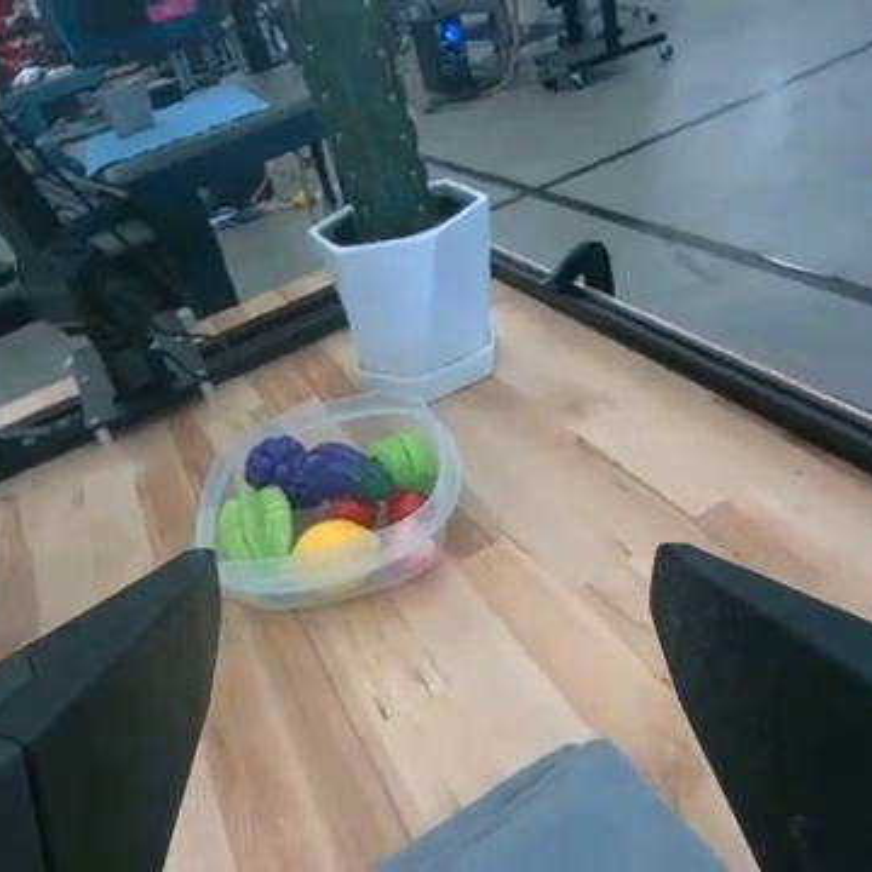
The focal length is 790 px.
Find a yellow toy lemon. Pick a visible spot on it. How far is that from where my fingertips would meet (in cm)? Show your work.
Where the fingertips would meet: pixel (440, 572), depth: about 10.9 cm
Yellow toy lemon: pixel (337, 546), depth: about 45.9 cm
Ahead = object depth - fingertip depth = 45.9 - 10.9 = 35.0 cm
Right of the fingertips: about -2.6 cm
Down from the fingertips: about 4.4 cm
Total distance = sqrt(ahead^2 + right^2 + down^2) = sqrt(35.0^2 + (-2.6)^2 + 4.4^2) = 35.4 cm
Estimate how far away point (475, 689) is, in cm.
40.5
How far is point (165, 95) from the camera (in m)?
1.40
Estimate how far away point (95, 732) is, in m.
0.07
